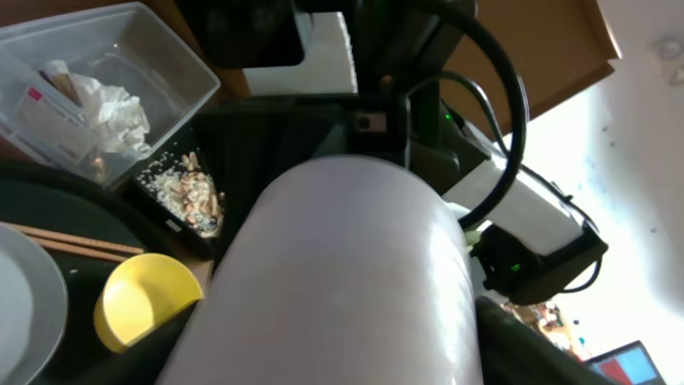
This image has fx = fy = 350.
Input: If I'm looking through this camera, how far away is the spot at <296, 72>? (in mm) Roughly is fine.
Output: About 156 mm
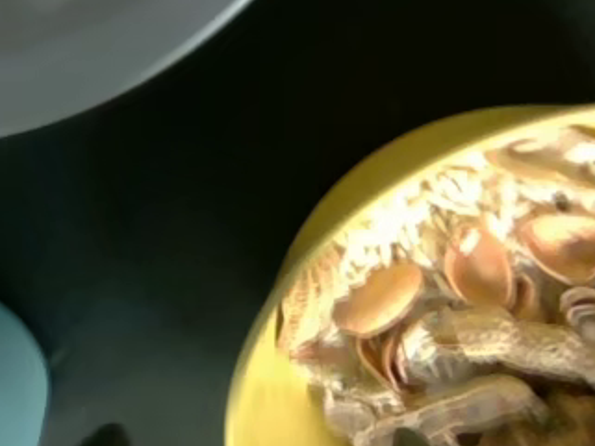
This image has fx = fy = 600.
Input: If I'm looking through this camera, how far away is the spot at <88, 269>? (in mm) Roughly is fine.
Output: About 144 mm
